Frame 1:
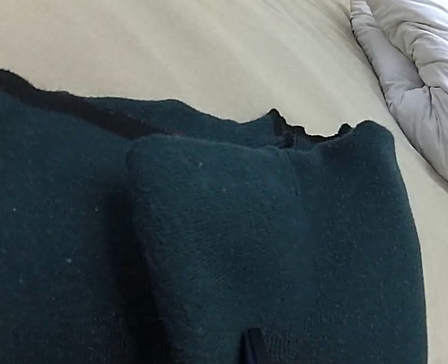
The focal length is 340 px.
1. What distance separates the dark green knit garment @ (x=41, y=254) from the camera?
10 cm.
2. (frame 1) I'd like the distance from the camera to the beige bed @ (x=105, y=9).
22 cm.
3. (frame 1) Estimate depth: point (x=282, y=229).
14 cm.
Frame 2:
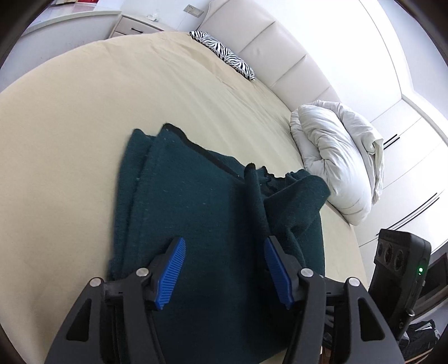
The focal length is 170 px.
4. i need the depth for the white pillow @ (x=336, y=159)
55 cm.
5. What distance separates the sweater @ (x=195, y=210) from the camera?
16 cm.
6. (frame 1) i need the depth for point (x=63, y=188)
12 cm.
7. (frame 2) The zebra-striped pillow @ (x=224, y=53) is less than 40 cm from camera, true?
No.
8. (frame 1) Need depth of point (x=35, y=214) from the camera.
11 cm.
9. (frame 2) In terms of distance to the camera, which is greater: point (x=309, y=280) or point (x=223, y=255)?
Point (x=223, y=255).
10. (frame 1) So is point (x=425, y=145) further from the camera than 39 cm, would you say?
Yes.
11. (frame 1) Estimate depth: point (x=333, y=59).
49 cm.
